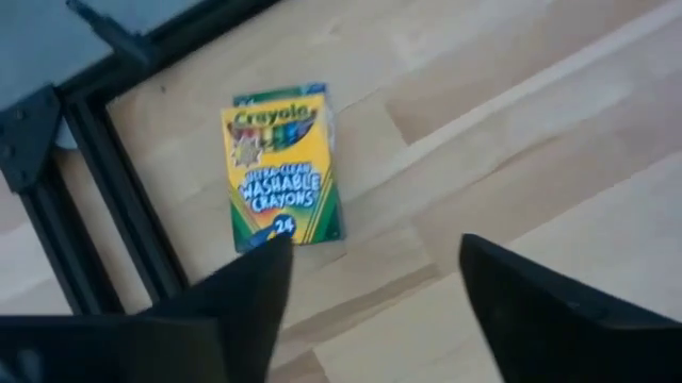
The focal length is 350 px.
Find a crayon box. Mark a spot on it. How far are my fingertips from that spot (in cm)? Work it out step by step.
Where the fingertips would meet: at (376, 255), depth ≈ 11.0 cm
Crayon box: at (279, 166), depth ≈ 22.5 cm
Forward = object depth - fingertip depth = 22.5 - 11.0 = 11.5 cm
Right of the fingertips ≈ -5.2 cm
Down from the fingertips ≈ -3.8 cm
Distance = √(forward² + right² + down²) = √(11.5² + (-5.2)² + (-3.8)²) = 13.2 cm
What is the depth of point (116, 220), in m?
0.24
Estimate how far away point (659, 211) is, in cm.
23.6
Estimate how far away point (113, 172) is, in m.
0.25
